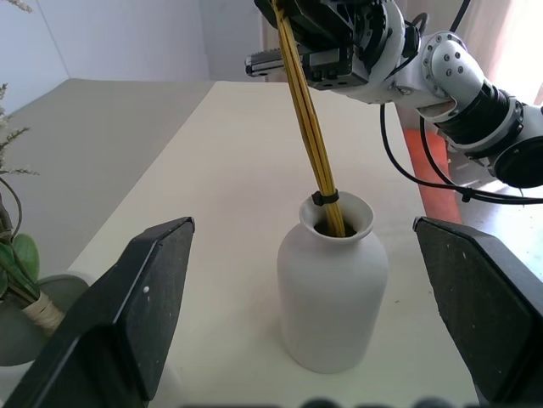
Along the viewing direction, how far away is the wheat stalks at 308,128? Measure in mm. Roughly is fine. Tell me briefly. About 177 mm.
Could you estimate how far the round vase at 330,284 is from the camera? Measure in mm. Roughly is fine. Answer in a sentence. Its depth is about 206 mm.
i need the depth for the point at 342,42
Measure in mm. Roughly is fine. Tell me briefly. Estimated at 190 mm.
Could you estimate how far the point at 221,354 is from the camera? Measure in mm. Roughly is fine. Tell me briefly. 281 mm or so.
